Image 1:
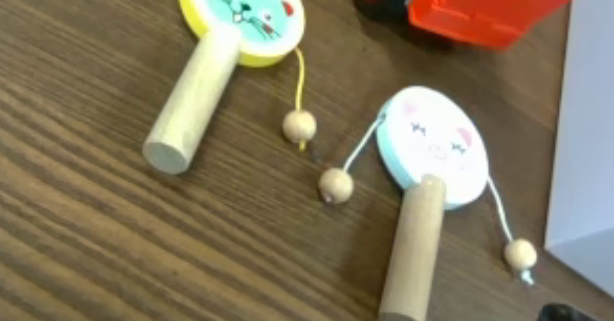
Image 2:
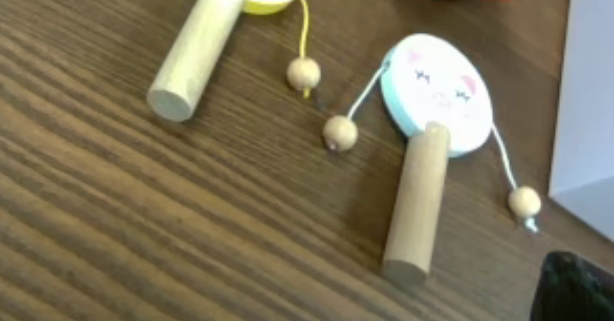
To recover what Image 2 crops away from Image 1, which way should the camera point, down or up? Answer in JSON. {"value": "up"}
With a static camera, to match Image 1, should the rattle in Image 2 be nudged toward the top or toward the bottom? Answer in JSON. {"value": "toward the bottom"}
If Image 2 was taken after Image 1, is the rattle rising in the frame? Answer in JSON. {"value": "yes"}
